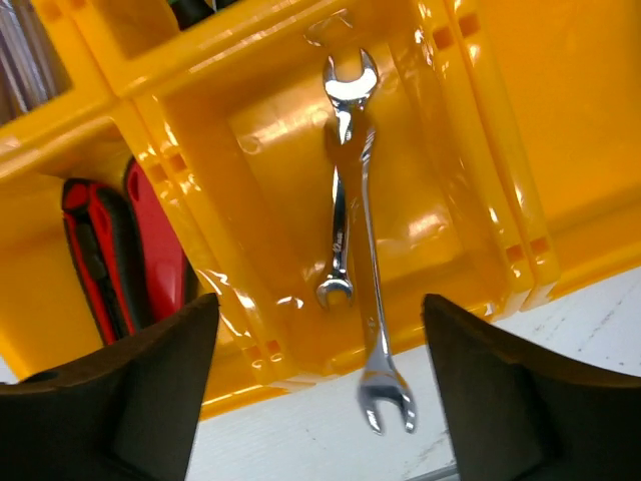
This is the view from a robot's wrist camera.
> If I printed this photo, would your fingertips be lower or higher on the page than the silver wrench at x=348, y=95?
Lower.
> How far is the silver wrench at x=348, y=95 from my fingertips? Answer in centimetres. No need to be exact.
Around 12 centimetres.
